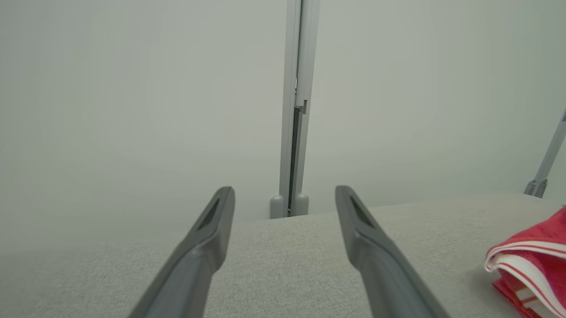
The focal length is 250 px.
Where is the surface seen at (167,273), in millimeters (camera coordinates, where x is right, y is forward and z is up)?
(-30, 64, -30)

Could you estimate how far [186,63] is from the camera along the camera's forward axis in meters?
0.556

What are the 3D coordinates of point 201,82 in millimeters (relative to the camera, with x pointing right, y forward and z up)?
(-179, 575, 170)

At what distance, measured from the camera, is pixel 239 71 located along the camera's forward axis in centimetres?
58.8

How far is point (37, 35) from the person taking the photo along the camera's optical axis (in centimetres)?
47.2

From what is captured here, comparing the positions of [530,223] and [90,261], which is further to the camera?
[530,223]

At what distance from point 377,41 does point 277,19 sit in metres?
0.259

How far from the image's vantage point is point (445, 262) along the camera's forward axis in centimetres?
29.1

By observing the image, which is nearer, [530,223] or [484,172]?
[530,223]

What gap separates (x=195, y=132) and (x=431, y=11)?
2.197 ft

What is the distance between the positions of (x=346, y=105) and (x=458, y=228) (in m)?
0.409

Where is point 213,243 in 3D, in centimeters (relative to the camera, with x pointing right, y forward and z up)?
(-2.1, 7.5, -2.6)

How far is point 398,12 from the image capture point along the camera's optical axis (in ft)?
2.062

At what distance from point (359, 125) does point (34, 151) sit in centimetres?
76.9

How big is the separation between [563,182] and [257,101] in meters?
1.369

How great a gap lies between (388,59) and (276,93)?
0.310 meters

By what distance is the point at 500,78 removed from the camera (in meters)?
0.770

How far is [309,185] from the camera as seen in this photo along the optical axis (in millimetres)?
737

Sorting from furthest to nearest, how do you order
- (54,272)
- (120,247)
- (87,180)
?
(87,180), (120,247), (54,272)

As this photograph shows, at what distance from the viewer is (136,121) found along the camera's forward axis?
0.566 m

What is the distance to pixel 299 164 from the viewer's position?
0.706 m

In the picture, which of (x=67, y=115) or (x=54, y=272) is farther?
(x=67, y=115)

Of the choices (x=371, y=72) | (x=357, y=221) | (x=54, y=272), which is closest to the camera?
(x=357, y=221)
